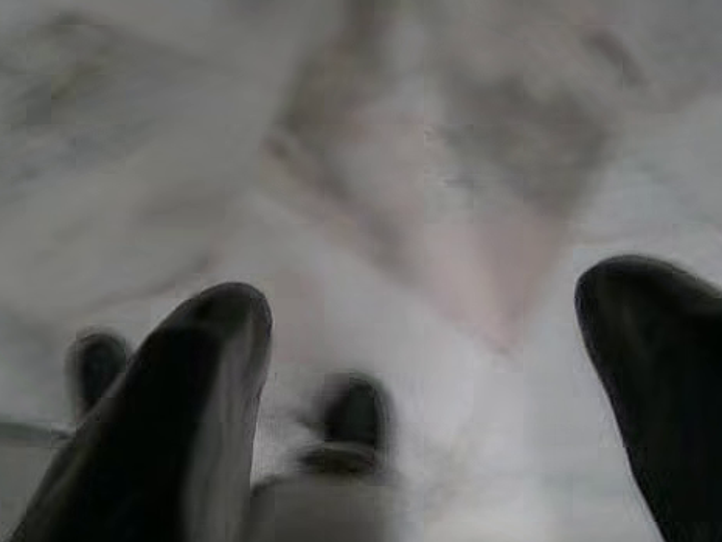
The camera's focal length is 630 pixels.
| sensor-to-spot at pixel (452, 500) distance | 60.7 cm. |
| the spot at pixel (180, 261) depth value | 62.1 cm. |
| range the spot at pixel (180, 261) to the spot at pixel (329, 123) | 20.2 cm. |
